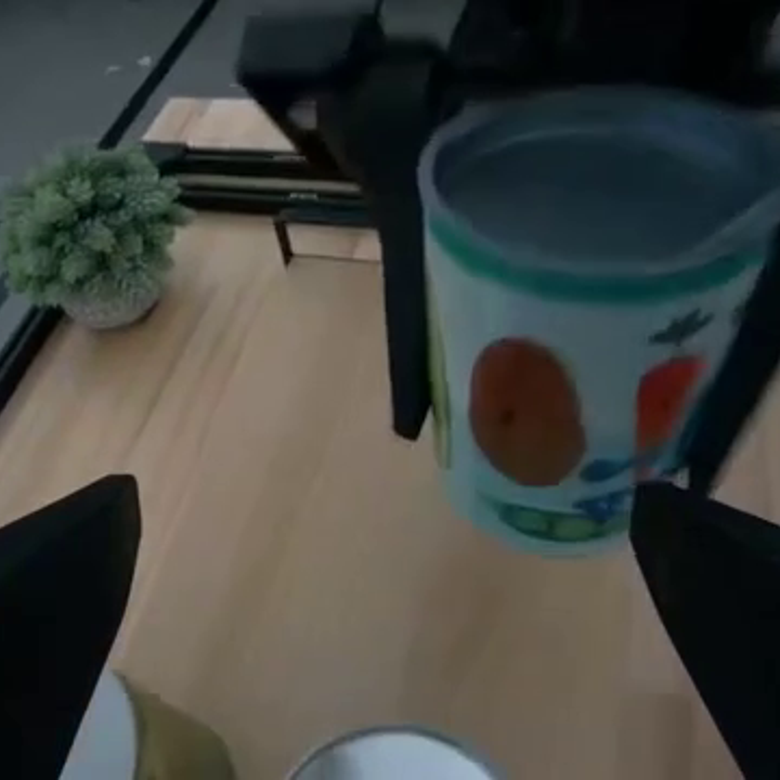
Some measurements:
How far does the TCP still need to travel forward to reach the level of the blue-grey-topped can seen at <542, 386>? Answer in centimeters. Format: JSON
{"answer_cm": 2.9}
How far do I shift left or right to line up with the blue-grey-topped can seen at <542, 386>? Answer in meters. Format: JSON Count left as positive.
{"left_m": -0.029}
